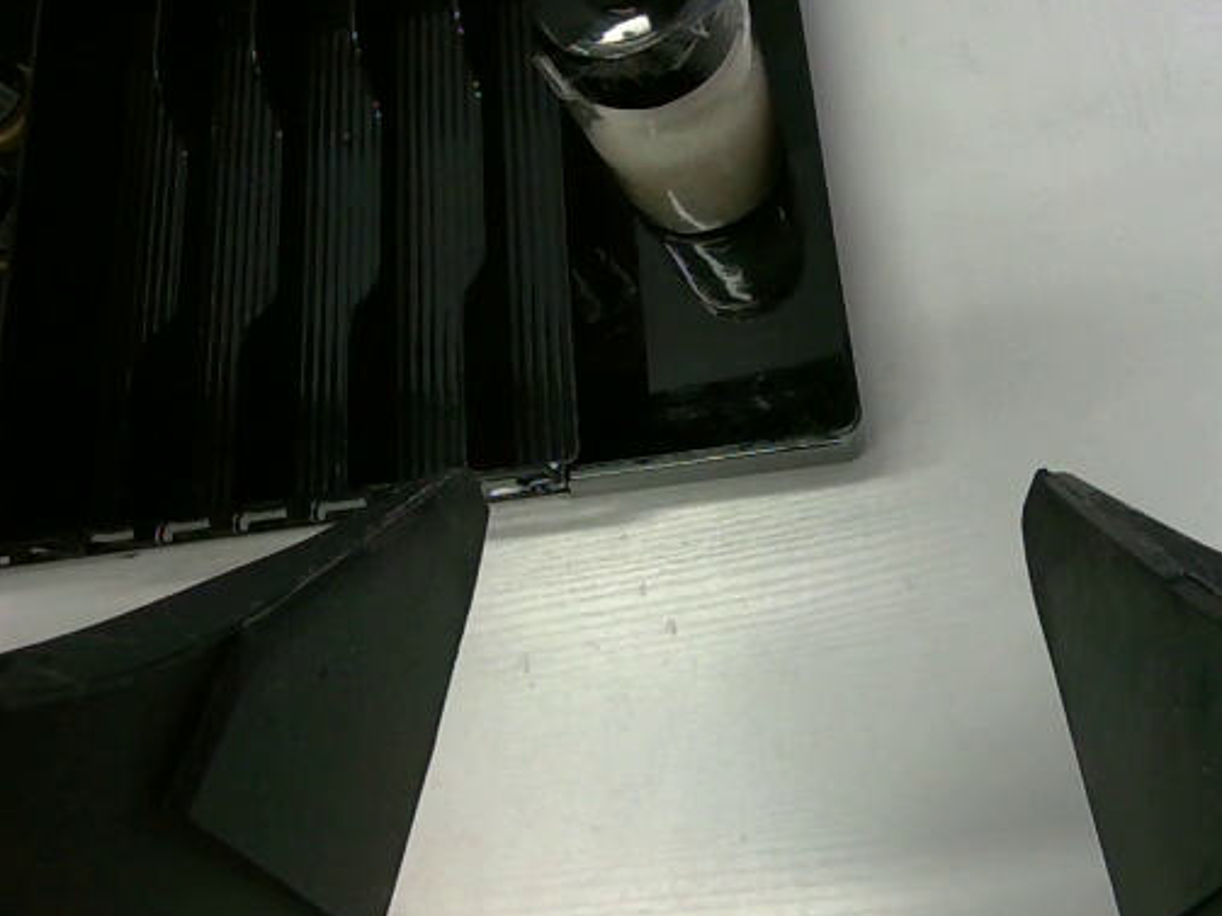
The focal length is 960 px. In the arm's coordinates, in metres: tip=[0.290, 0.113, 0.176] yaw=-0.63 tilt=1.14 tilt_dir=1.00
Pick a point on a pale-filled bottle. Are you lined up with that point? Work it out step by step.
Pale-filled bottle: at (654, 71)
Where the gripper would land if it went straight down: (834, 569)
Error right in the image ≈ -0.037 m
Error up in the image ≈ 0.128 m
Image right, in the arm's axes = (cos(yaw), sin(yaw)) = (cos(-0.63), sin(-0.63)) = (0.808, -0.589)
Image up, in the arm's axes = (-sin(yaw), cos(yaw)) = (0.589, 0.808)
Move = error right × image right + error up × image up = -0.037 × (0.808, -0.589) + 0.128 × (0.589, 0.808) = (0.045, 0.125) m
Goal = tip + move = (0.290, 0.113) + (0.045, 0.125) = (0.335, 0.238) m
Distance to move = √(0.045² + 0.125²) = 0.133 m
Lined up (within 0.02 m)? 0.133 ≥ 0.02, so no
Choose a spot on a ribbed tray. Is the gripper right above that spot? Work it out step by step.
Ribbed tray: at (273, 266)
Where the gripper would land if it went straight down: (834, 569)
Error right in the image ≈ -0.214 m
Error up in the image ≈ 0.119 m
Image right, in the arm's axes = (cos(yaw), sin(yaw)) = (cos(-0.63), sin(-0.63)) = (0.808, -0.589)
Image up, in the arm's axes = (-sin(yaw), cos(yaw)) = (0.589, 0.808)
Move = error right × image right + error up × image up = -0.214 × (0.808, -0.589) + 0.119 × (0.589, 0.808) = (-0.103, 0.222) m
Goal = tip + move = (0.290, 0.113) + (-0.103, 0.222) = (0.187, 0.335) m
Distance to move = √((-0.103)² + 0.222²) = 0.245 m
Lined up (within 0.02 m)? 0.245 ≥ 0.02, so no
